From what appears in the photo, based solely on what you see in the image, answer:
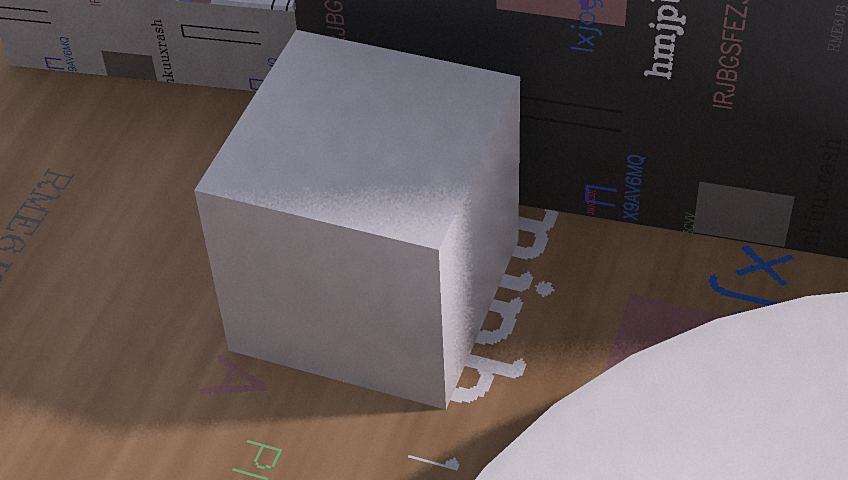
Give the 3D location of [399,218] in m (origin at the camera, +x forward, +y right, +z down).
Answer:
(0.287, -0.005, -0.004)

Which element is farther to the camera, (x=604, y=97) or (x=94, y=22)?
(x=94, y=22)

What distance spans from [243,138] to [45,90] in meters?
0.11

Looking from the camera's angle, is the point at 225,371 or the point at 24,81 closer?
the point at 225,371

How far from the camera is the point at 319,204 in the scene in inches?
11.44

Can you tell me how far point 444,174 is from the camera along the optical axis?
0.29m

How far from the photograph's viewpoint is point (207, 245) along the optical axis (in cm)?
30.6

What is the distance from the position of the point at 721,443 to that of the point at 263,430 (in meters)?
0.09

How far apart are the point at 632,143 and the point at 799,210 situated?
0.04 meters

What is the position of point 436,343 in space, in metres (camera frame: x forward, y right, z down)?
(0.303, 0.002, 0.021)

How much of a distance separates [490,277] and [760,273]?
0.06 m

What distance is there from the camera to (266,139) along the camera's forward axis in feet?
0.99

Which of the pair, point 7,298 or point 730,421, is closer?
point 730,421

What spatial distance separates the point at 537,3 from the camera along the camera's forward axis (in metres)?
0.31

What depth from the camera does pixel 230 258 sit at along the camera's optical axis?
1.006 ft

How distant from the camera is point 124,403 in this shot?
323 millimetres

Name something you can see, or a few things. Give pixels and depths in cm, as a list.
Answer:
- cube (365, 214): 28.8 cm

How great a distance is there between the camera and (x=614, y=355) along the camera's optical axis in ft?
1.07
